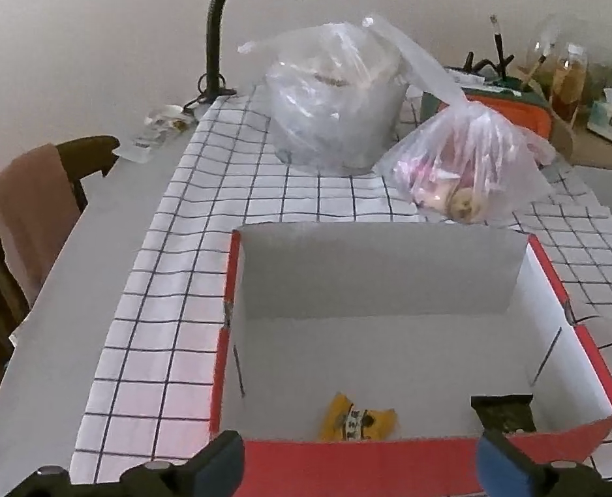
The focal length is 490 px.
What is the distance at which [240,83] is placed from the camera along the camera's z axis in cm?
98.3

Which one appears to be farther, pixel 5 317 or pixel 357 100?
pixel 5 317

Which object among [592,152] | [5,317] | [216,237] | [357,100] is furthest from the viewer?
[592,152]

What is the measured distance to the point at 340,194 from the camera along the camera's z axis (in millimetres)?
673

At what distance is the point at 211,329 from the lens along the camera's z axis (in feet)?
1.552

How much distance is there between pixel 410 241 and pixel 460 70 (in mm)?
423

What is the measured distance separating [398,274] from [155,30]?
809 mm

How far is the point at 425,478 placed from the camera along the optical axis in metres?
0.294

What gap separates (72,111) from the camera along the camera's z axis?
1.029m

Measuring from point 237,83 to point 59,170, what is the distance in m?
0.412

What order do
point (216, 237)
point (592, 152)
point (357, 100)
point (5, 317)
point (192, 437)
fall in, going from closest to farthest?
point (192, 437)
point (216, 237)
point (357, 100)
point (5, 317)
point (592, 152)

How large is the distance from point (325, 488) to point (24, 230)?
2.237 ft

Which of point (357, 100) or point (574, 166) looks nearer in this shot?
point (357, 100)

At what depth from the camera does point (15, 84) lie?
97.1cm

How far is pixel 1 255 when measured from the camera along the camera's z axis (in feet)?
2.377

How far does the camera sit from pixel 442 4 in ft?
3.047

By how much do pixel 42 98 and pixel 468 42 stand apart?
975 millimetres

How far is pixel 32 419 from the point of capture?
0.382m

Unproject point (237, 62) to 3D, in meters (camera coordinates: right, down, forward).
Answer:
(-0.150, -0.399, 0.983)

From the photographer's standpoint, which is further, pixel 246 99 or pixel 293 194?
pixel 246 99

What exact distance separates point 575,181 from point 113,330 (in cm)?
73.6

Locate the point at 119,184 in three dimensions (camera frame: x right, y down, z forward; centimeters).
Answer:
(-28.7, -10.4, 71.2)

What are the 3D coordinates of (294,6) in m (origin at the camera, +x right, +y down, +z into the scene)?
(-0.035, -0.508, 0.934)
